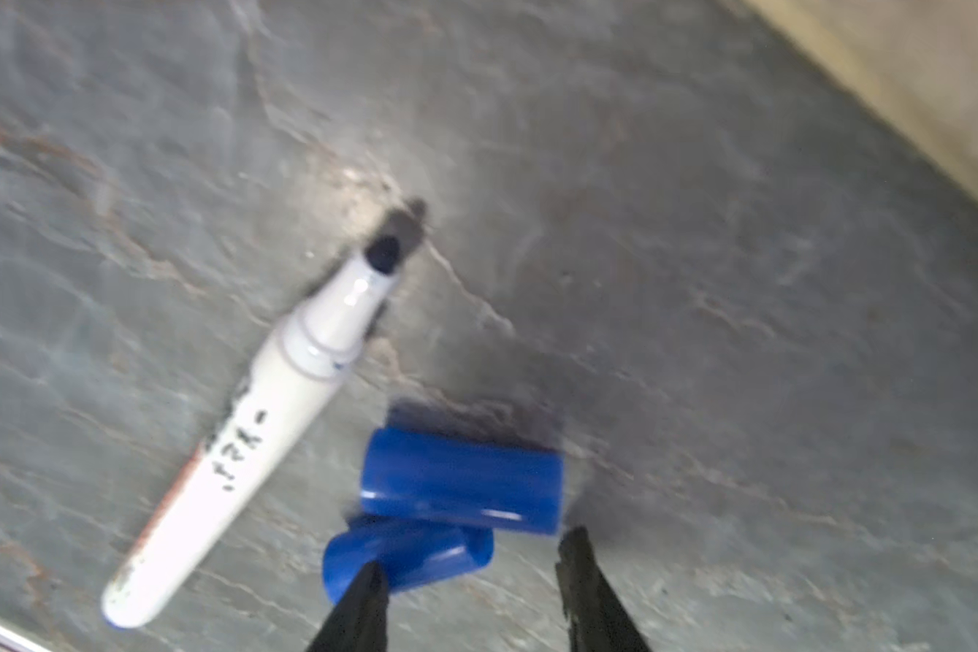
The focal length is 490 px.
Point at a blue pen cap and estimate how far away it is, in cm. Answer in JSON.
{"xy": [428, 477], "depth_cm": 8.5}
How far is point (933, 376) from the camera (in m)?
0.074
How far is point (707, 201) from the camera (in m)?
0.066
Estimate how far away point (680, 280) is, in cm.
7.2
